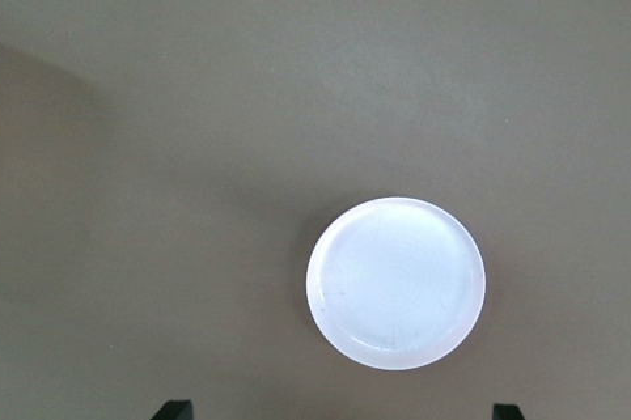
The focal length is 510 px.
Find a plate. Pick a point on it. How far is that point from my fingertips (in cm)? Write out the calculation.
Where the fingertips would meet: pixel (348, 416), depth ≈ 16.4 cm
Plate: pixel (397, 275), depth ≈ 53.2 cm
Ahead = object depth − fingertip depth = 53.2 − 16.4 = 36.8 cm
Right of the fingertips ≈ 2.7 cm
Down from the fingertips ≈ -1.5 cm
Distance = √(ahead² + right² + down²) = √(36.8² + 2.7² + (-1.5)²) = 36.9 cm
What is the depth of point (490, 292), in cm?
54.0
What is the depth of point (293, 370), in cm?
55.7
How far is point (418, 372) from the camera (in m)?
0.557
